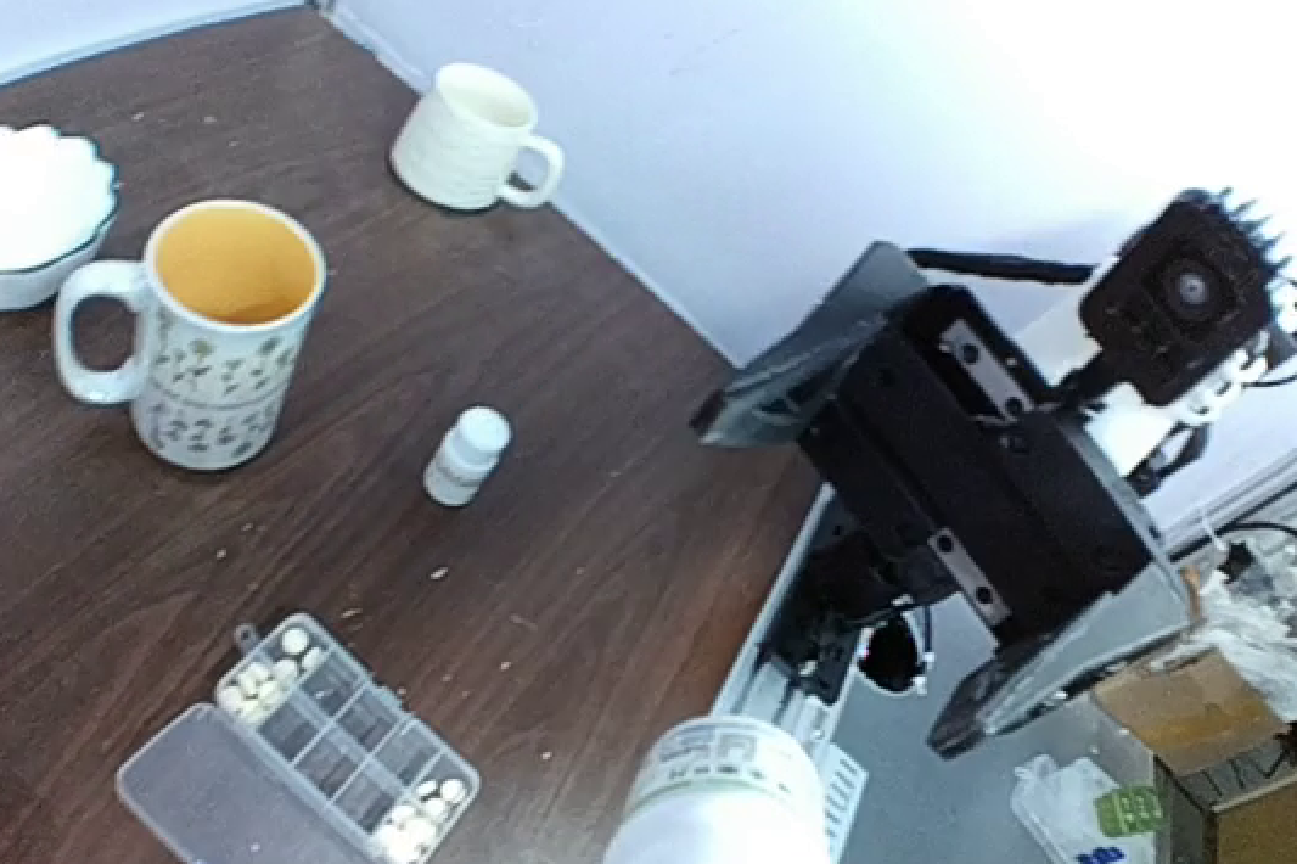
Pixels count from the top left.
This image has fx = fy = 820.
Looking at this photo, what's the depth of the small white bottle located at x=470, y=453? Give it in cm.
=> 44 cm from the camera.
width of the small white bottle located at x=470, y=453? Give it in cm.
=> Something like 4 cm.
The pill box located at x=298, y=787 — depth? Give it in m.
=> It's about 0.34 m away.
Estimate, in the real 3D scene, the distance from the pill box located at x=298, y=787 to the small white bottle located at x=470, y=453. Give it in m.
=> My estimate is 0.20 m.
